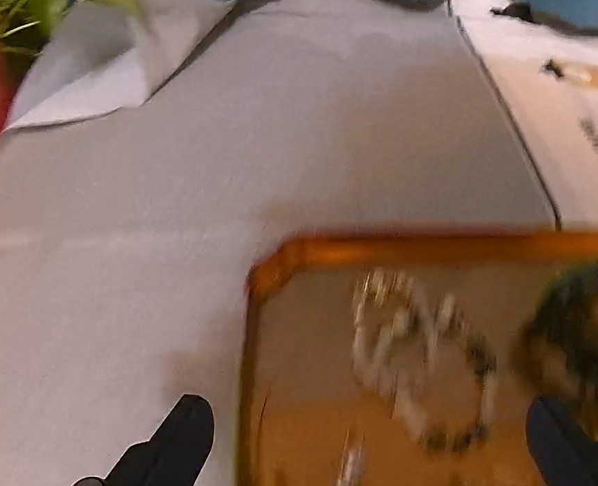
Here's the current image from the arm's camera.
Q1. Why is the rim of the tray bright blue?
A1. The tray's rim isn't blue; it's an orange-brown colour.

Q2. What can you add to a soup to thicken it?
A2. A cornflour and water paste

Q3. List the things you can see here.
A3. There is a tray with beaded loops and a dark round item in it, a pale surface, some green leaves, a folded pale sheet and two black gripper fingertips.

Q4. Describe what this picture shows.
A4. A blurry close view looks down on a pale surface where a see-through tray holds what look like beaded bracelets, with black gripper tips at the bottom and a bit of greenery in the top left corner.

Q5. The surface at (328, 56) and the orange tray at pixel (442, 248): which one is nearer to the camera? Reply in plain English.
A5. Comparing the surface at (328, 56) with the orange tray at pixel (442, 248), the nearer to the camera is the orange tray at pixel (442, 248).

